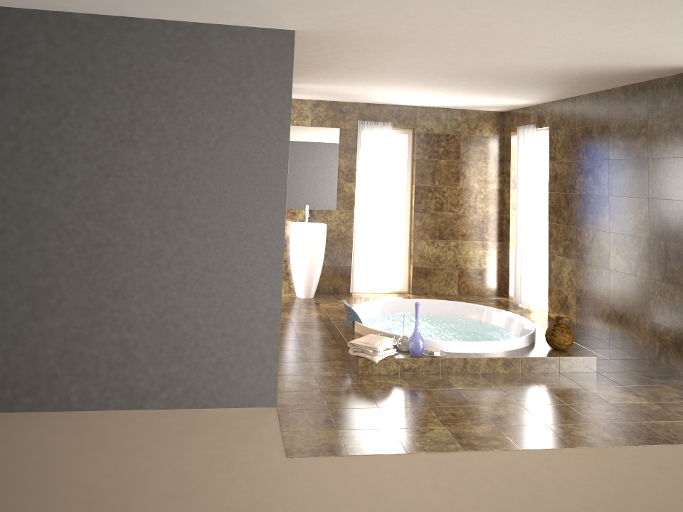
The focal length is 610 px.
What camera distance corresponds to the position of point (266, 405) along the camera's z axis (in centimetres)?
431

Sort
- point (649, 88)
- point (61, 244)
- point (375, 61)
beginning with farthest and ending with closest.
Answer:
point (649, 88), point (375, 61), point (61, 244)

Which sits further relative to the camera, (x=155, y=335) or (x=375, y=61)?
(x=375, y=61)

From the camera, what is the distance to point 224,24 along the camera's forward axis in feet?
12.9

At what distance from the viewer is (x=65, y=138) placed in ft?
12.6

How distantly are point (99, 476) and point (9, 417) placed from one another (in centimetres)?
102

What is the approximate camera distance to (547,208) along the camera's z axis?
8.20 m

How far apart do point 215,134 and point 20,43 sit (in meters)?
1.36

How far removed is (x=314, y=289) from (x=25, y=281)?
4.27m

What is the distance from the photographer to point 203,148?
4012mm

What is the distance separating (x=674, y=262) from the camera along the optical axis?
5.35m

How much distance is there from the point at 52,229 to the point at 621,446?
145 inches

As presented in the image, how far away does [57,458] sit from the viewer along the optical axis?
11.4ft

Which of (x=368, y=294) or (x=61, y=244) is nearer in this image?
(x=61, y=244)

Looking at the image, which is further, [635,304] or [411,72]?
[635,304]

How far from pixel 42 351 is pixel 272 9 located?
2537 millimetres

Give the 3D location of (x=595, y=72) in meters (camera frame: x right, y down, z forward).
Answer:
(2.20, -1.56, 5.14)

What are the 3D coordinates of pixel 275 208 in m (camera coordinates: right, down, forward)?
(-0.44, -0.31, 4.15)

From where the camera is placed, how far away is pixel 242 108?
13.2 ft

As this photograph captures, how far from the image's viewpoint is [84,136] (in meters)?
3.87

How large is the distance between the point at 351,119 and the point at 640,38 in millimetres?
4525

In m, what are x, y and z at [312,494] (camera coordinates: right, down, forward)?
(-0.14, 1.10, 3.26)

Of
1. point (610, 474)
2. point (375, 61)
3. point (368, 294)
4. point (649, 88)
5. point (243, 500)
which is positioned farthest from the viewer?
point (368, 294)
